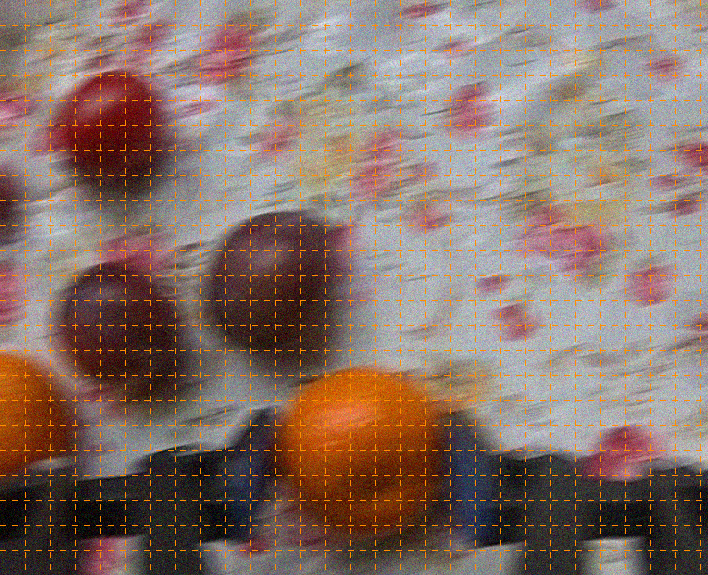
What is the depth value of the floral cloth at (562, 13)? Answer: Around 18.7 centimeters.
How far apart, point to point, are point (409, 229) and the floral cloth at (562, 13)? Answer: Around 9.2 centimeters.
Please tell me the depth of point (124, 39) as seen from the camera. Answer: Around 19.6 centimeters.
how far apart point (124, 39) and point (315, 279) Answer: Around 11.7 centimeters.
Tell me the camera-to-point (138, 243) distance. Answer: Around 18.4 centimeters.
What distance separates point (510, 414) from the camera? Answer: Around 16.9 centimeters.
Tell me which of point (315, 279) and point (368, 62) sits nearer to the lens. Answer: Point (315, 279).
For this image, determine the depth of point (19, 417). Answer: Around 15.3 centimeters.
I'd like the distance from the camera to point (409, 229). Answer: Around 18.0 centimeters.
